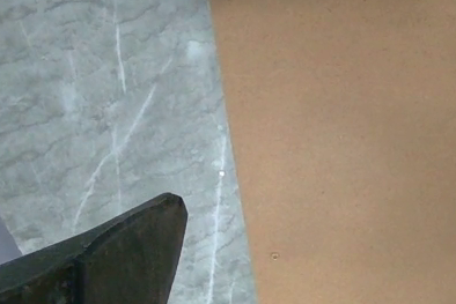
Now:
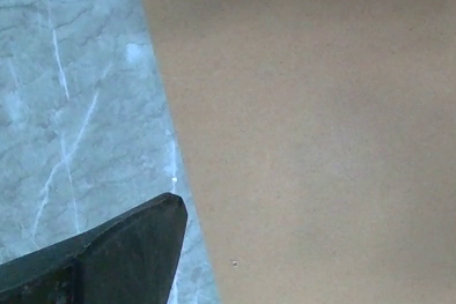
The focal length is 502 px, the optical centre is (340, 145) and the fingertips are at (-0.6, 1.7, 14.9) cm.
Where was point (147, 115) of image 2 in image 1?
[202, 110]
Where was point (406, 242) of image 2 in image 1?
[439, 237]
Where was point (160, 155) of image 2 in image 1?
[210, 149]
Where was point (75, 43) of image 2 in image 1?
[138, 38]
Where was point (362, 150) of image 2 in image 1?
[405, 151]
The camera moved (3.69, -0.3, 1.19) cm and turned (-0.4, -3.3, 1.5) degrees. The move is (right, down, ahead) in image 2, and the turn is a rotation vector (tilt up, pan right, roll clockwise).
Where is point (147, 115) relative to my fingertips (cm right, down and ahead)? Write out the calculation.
Match in image 1: (202, 110)
Lens distortion: small
Without the rotation = (202, 110) rotated by (0.4, 3.3, -1.5) degrees = (232, 110)
Disparity in x = 232 − 147 = 85 px
Pixels from centre = 232 − 340 = -108 px
Depth = (focal length × move right − pixels from centre × move ahead) / disparity = (502 × 3.69 − (-108) × 1.19) / 85 = (1852.38 − (-128.52)) / 85 = 1980.9 / 85 = 23.3 cm
Right of the camera = (x − centre x) × depth / focal length = (147 − 340) × 23.3 / 502 = -9.0 cm
Down from the camera = (y − centre y) × depth / focal length = (115 − 145) × 23.3 / 502 = -1.4 cm
From the fingertips = (right, down, depth) − fingertips = (-9.0, -1.4, 23.3) − (-0.6, 1.7, 14.9) = (-8.4, -3.1, 8.4) cm
Would closing now pinch that exact spot? no
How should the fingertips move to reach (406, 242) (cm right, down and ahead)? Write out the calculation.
Match in image 1: (439, 237)
Lens distortion: small
Without the rotation = (439, 237) rotated by (0.4, 3.3, -1.5) degrees = (472, 232)
Disparity in x = 472 − 406 = 66 px
Pixels from centre = 472 − 340 = 132 px
Depth = (focal length × move right − pixels from centre × move ahead) / disparity = (502 × 3.69 − 132 × 1.19) / 66 = (1852.38 − 157.08) / 66 = 1695.3 / 66 = 25.7 cm
Right of the camera = (x − centre x) × depth / focal length = (406 − 340) × 25.7 / 502 = 3.4 cm
Down from the camera = (y − centre y) × depth / focal length = (242 − 145) × 25.7 / 502 = 5.0 cm
From the fingertips = (right, down, depth) − fingertips = (3.4, 5.0, 25.7) − (-0.6, 1.7, 14.9) = (4.0, 3.3, 10.8) cm
Would closing now pinch that exact spot? no
